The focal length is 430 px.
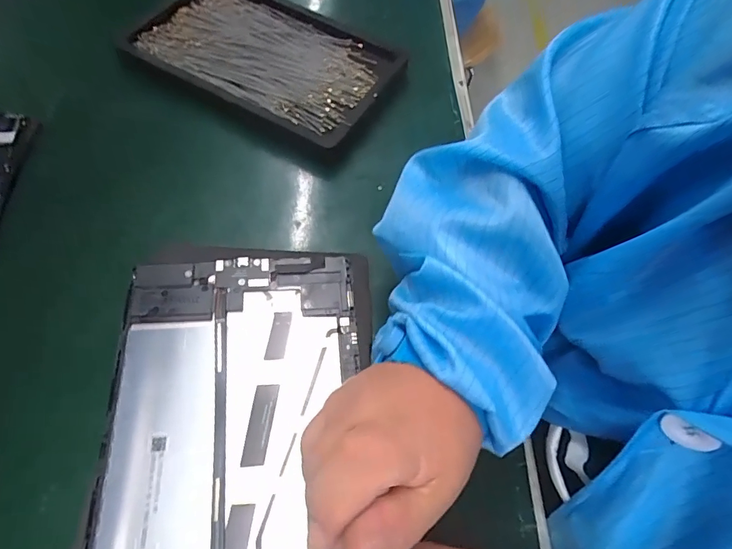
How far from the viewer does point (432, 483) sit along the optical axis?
0.174 metres

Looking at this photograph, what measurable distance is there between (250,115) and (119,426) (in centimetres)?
26.5

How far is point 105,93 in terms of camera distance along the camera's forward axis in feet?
1.272

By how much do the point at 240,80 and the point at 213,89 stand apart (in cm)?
2.7

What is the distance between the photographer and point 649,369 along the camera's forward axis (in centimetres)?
20.1

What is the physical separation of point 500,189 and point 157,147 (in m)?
0.321

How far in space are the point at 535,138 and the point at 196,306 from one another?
223mm

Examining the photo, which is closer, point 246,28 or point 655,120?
point 655,120

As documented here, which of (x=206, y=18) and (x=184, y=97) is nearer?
(x=184, y=97)

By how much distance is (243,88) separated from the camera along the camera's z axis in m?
0.395

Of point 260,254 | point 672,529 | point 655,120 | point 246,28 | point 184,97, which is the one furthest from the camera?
point 246,28

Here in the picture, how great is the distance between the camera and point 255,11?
0.449m

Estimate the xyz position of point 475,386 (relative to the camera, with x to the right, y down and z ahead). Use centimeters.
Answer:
(5.0, 5.2, 19.9)

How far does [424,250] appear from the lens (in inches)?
9.05

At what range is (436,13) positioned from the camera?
975mm

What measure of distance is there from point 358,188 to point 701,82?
0.243 meters

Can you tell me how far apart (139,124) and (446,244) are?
318 millimetres

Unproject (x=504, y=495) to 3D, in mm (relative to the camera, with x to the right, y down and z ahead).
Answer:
(86, 139, 272)

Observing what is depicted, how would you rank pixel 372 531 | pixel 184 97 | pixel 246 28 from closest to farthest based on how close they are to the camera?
pixel 372 531, pixel 184 97, pixel 246 28

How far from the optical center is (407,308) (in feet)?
0.756

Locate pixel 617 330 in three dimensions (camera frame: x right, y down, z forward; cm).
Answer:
(12.2, 2.8, 21.6)

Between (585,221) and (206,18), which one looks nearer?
(585,221)

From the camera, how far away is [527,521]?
261mm
